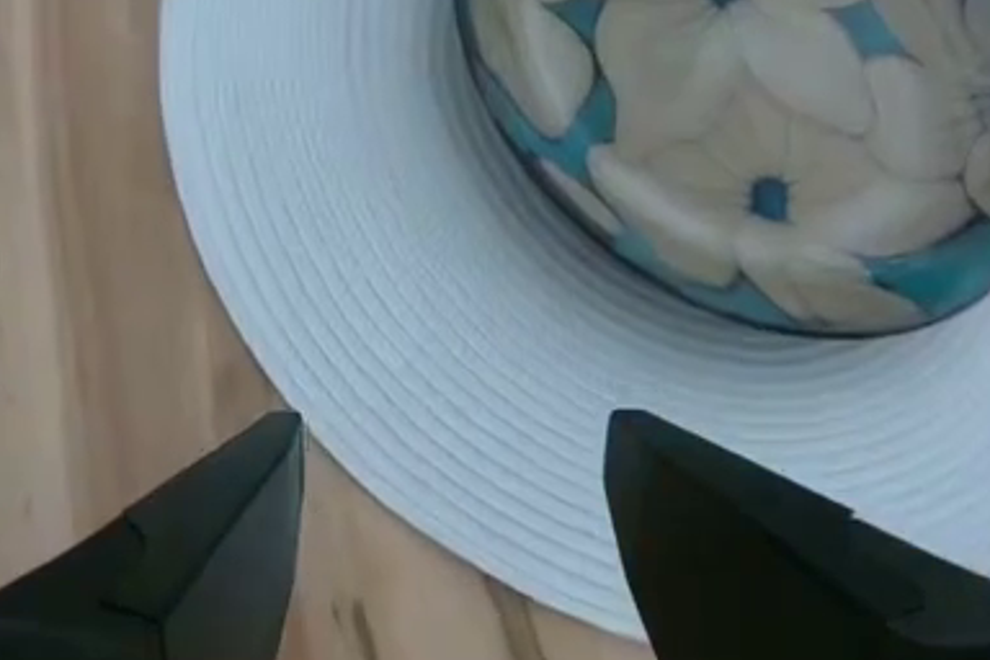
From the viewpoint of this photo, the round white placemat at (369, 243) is 0.24 m away.
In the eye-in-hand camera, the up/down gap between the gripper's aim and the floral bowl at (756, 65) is 0.03 m up.
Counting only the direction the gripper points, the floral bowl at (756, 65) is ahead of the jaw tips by 0.20 m.
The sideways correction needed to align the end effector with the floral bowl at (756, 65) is 0.12 m to the right.
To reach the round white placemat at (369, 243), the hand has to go left.
